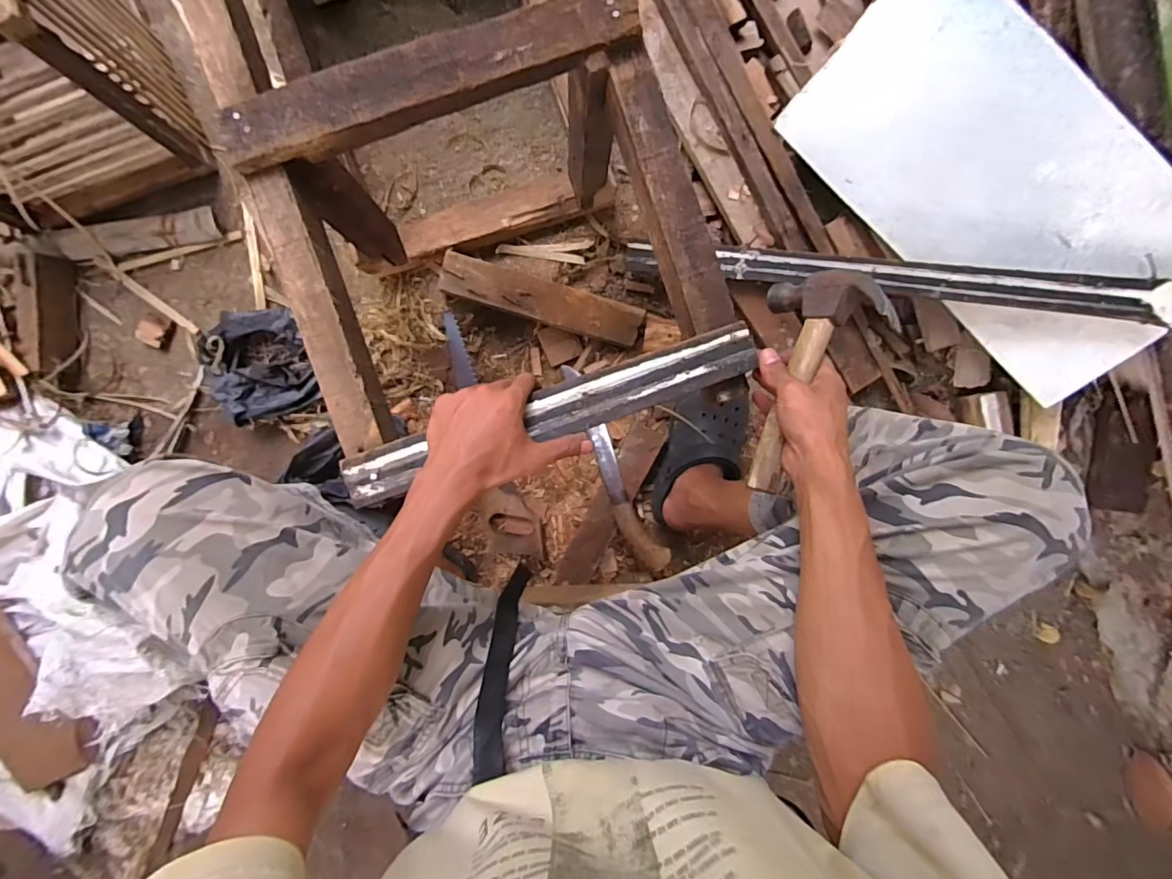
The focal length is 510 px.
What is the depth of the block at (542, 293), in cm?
81.1
